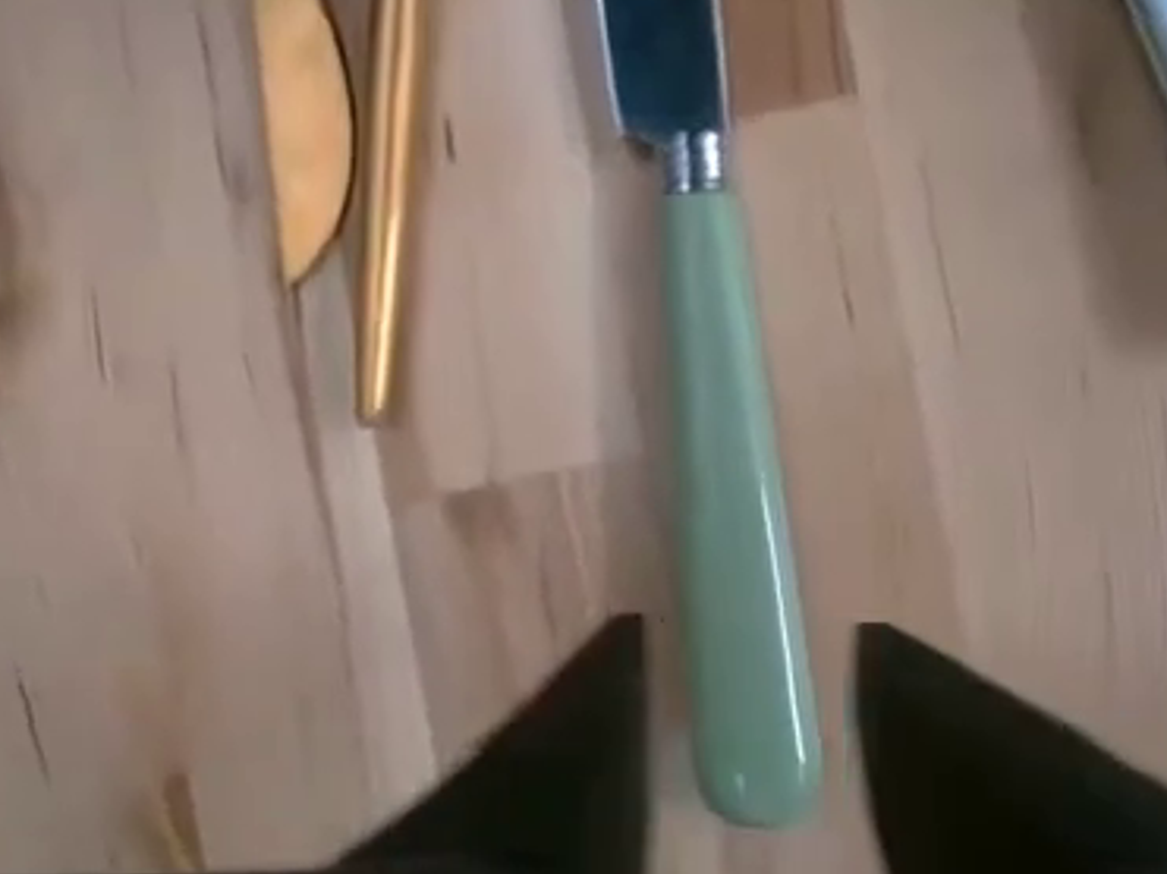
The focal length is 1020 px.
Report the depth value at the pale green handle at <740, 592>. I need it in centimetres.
About 15.7 centimetres.
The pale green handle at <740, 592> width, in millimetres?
Approximately 16 millimetres.
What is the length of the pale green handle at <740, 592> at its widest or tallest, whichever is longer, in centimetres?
I'd say 9.9 centimetres.
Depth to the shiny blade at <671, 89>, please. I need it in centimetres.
15.8 centimetres or so.
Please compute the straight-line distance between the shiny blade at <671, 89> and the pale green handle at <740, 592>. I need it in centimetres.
About 7.9 centimetres.
